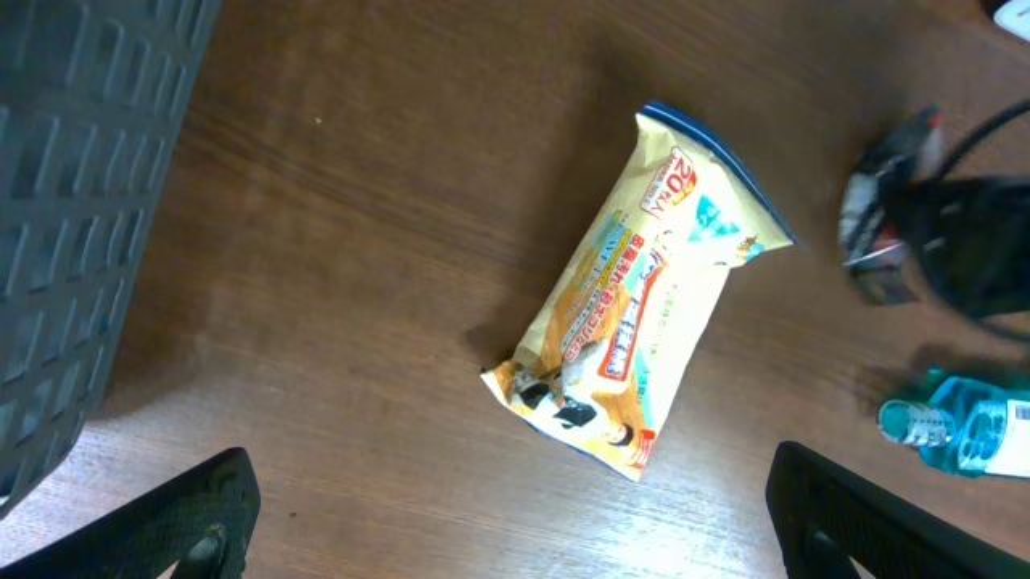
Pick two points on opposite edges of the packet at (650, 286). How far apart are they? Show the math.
True size ≈ 19.7 cm
Endpoints: (559, 439), (731, 152)
Size in pixels = √((731 − 559)² + (439 − 152)²) = 335 px
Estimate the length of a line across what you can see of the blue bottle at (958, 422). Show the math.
True size ≈ 7.0 cm
Endpoints: (948, 471), (968, 378)
Size in pixels = √((968 − 948)² + (471 − 378)²) = 95 px
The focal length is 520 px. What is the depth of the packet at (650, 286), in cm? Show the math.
Distance from the camera = focal length × true size / size in pixels = 520 × 19.7 / 335 = 30.6 cm
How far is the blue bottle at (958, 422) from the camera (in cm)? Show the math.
Distance from the camera = focal length × true size / size in pixels = 520 × 7.0 / 95 = 38.3 cm
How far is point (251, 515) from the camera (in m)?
0.096
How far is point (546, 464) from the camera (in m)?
0.362
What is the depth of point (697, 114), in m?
0.341
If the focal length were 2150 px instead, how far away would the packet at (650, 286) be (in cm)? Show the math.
Distance from the camera = focal length × true size / size in pixels = 2150 × 19.7 / 335 = 126.4 cm
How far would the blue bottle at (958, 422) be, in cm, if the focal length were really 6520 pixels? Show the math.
Distance from the camera = focal length × true size / size in pixels = 6520 × 7.0 / 95 = 480.4 cm
